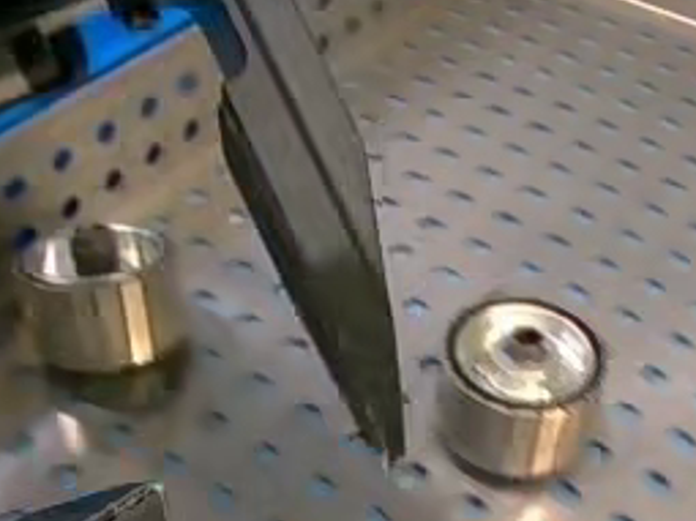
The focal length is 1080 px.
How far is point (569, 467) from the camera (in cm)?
24.6
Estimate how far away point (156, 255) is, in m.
0.248
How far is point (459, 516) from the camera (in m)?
0.235
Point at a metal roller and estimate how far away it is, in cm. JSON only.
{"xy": [519, 402], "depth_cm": 22.3}
